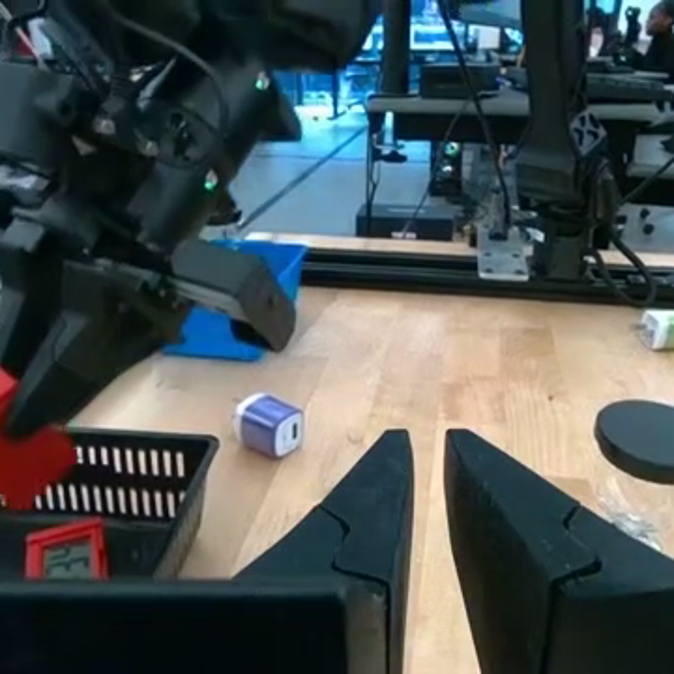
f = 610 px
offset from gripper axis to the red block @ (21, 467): left 6.3in and down 3.3in
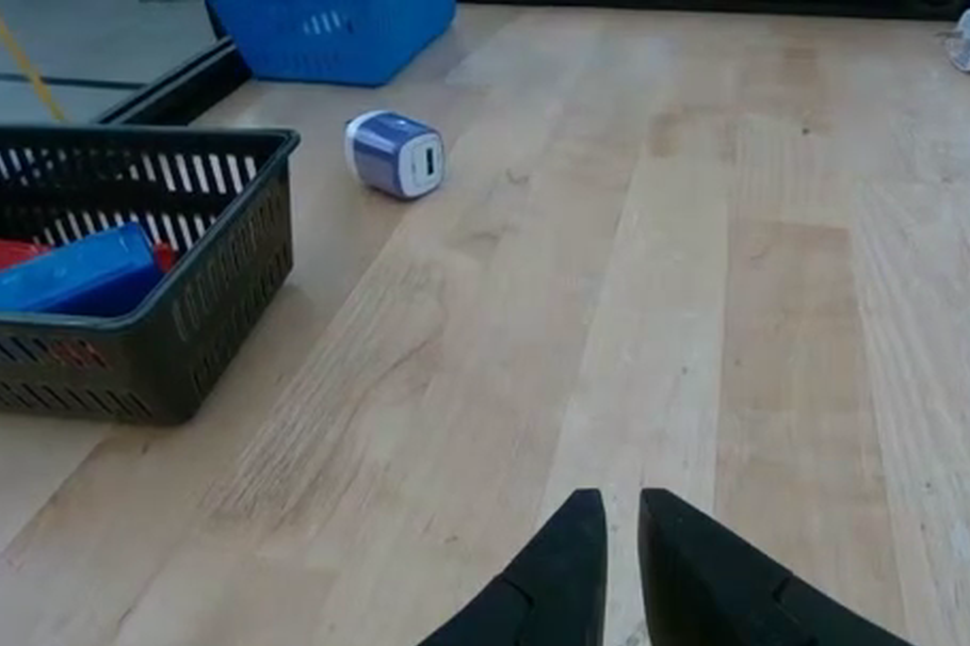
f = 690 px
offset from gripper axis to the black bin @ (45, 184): left 8.2in and up 1.6in
